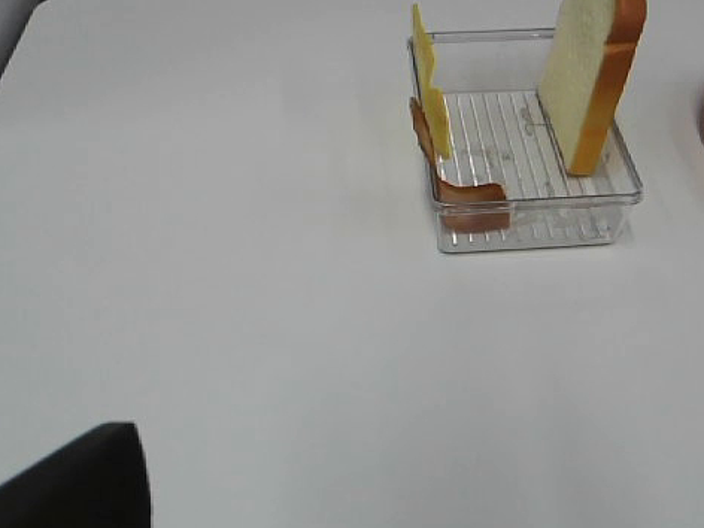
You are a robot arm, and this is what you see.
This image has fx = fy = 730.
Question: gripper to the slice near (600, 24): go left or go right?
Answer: right

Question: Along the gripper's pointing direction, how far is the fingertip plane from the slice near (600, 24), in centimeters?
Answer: 39.1

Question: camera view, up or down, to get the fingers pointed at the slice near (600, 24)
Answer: up

